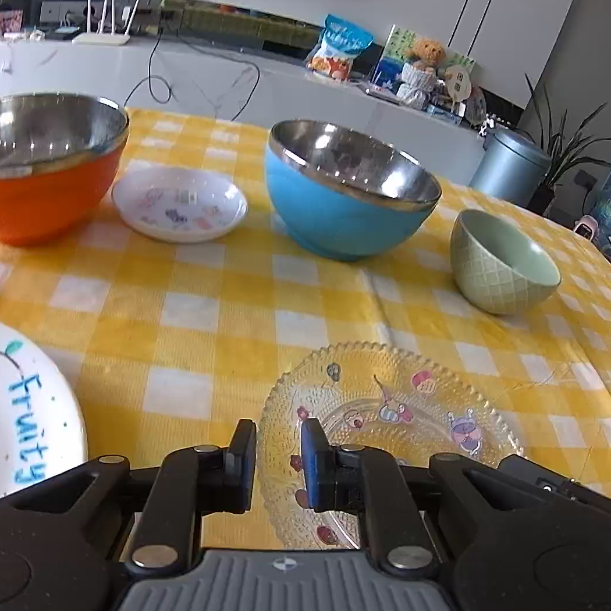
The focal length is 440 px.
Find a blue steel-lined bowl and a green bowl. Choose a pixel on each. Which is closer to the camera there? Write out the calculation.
Blue steel-lined bowl: at (344, 191), depth: about 24.0 cm
Green bowl: at (503, 273), depth: about 26.9 cm
Compare the depths: 24.0 < 26.9
Answer: blue steel-lined bowl
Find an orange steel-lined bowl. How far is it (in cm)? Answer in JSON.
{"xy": [24, 167], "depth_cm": 17.6}
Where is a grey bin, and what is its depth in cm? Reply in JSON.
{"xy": [512, 167], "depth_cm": 132.2}
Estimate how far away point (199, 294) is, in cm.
24.4
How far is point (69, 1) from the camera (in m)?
1.164
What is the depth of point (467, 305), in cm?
31.5
